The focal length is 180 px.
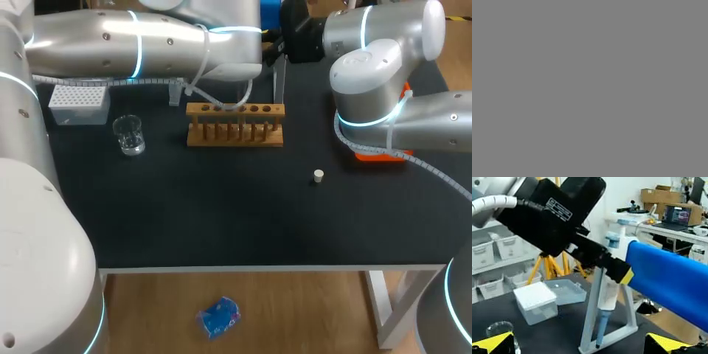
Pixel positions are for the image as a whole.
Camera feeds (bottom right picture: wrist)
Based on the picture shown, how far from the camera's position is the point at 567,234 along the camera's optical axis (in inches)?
7.66

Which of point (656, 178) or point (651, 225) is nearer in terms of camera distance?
point (651, 225)

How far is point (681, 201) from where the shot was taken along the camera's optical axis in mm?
3948

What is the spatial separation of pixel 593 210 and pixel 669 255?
262.2 cm

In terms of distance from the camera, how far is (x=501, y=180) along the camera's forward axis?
13.1cm

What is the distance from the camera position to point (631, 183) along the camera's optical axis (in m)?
2.98

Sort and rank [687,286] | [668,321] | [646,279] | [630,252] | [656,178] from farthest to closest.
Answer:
1. [656,178]
2. [668,321]
3. [630,252]
4. [646,279]
5. [687,286]

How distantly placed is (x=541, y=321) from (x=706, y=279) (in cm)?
46.0

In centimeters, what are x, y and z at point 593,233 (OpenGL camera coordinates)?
(6.2, 50.6, -282.0)

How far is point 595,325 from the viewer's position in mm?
492

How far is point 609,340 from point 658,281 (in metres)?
0.25

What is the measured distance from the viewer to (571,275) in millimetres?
803

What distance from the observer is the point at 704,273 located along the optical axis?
17.7cm

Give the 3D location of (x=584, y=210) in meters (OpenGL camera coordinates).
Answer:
(-0.006, 0.061, -0.195)

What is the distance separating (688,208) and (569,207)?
2.01m

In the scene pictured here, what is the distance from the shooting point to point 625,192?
9.740 ft

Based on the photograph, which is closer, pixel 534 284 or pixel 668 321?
pixel 534 284

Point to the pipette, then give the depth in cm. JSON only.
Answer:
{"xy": [607, 296], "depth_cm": 28.5}

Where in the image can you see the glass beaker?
[501, 330]
